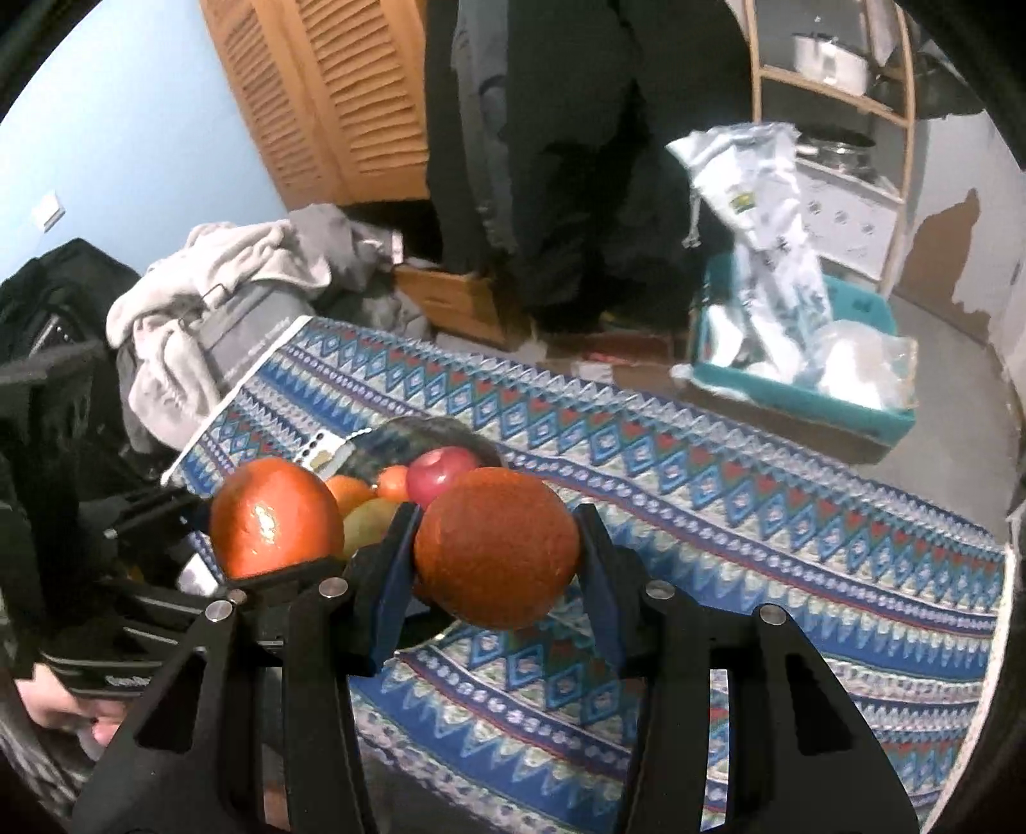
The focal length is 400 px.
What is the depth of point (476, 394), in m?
0.452
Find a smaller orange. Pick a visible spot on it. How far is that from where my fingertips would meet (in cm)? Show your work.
Where the fingertips would meet: at (499, 524), depth ≈ 12.9 cm
Smaller orange: at (497, 555), depth ≈ 8.9 cm
Ahead = object depth − fingertip depth = 8.9 − 12.9 = -4.0 cm
Right of the fingertips ≈ -0.1 cm
Down from the fingertips ≈ -0.4 cm
Distance = √(ahead² + right² + down²) = √((-4.0)² + (-0.1)² + (-0.4)²) = 4.0 cm
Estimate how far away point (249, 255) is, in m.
0.559
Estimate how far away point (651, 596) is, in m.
0.073
